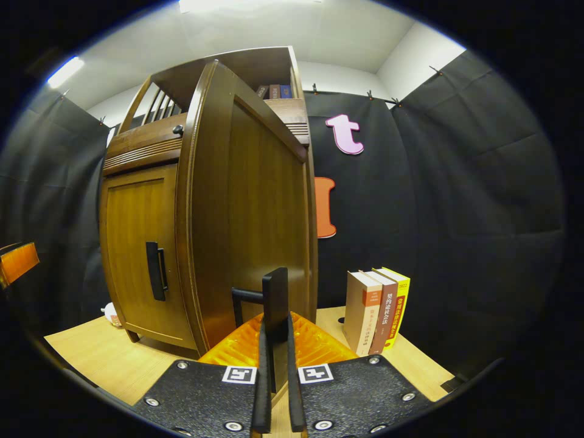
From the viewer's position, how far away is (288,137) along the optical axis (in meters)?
0.29

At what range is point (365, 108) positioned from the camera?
38.27 inches

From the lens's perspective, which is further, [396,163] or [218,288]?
[396,163]

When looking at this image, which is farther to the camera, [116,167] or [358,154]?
[358,154]

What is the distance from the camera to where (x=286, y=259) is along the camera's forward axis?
0.878 feet

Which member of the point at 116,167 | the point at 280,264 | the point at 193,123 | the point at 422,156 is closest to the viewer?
the point at 193,123

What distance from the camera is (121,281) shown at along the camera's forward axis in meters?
0.35

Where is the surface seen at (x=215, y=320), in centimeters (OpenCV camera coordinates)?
(-5.8, 9.0, 12.4)

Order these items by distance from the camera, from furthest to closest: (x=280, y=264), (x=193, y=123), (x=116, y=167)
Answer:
(x=116, y=167) → (x=280, y=264) → (x=193, y=123)

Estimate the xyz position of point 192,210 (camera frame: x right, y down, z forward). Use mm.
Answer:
(-67, -7, 119)

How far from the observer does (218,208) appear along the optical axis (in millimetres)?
145

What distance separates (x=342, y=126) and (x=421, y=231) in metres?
0.76

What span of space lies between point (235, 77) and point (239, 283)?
24.7 centimetres

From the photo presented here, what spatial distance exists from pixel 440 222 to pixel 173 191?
1.05 metres

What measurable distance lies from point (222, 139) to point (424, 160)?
106.8 centimetres

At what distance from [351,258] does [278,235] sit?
71.9 cm

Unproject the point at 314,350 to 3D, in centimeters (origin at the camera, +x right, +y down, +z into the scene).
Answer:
(1.4, 7.9, 8.2)

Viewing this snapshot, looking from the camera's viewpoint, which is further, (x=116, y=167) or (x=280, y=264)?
(x=116, y=167)

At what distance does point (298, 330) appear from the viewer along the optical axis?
11.1 cm

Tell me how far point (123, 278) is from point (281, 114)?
1.990ft

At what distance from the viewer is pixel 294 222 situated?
30.4 centimetres

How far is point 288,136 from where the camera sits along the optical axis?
11.17 inches

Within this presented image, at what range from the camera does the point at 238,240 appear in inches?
6.51
